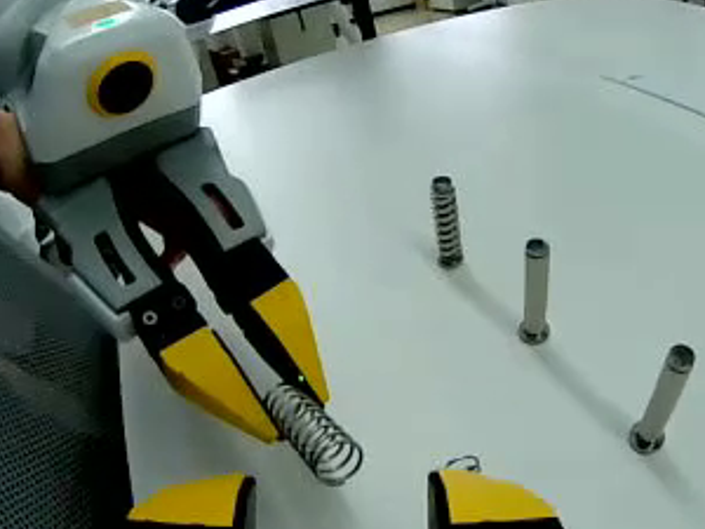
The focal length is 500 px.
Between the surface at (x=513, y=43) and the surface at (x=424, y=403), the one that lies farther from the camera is the surface at (x=513, y=43).
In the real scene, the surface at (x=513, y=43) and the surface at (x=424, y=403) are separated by 64.1cm, point to point.
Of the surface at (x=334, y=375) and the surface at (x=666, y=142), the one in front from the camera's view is the surface at (x=334, y=375).
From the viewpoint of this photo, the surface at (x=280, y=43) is 280.4cm away.
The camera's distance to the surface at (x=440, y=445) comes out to 21.2cm.
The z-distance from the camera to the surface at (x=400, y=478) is 20.3cm.
